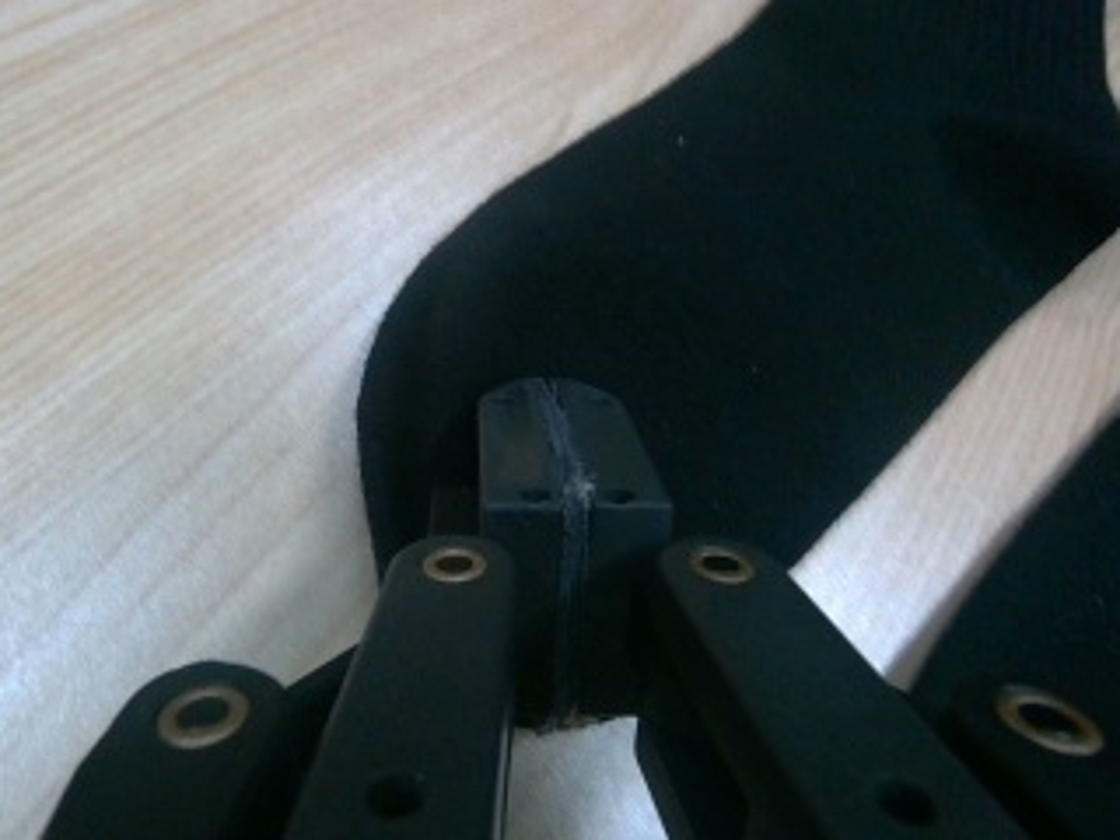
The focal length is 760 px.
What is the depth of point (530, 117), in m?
0.15
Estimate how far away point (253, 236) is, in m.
0.13
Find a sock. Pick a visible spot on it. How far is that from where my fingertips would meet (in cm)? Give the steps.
Where the fingertips would meet: pixel (537, 471), depth ≈ 11.4 cm
Sock: pixel (764, 260), depth ≈ 13.7 cm
Forward = object depth - fingertip depth = 13.7 - 11.4 = 2.3 cm
Right of the fingertips ≈ 4.3 cm
Down from the fingertips ≈ -3.6 cm
Distance = sqrt(forward^2 + right^2 + down^2) = sqrt(2.3^2 + 4.3^2 + (-3.6)^2) = 6.1 cm
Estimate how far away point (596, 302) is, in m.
0.11
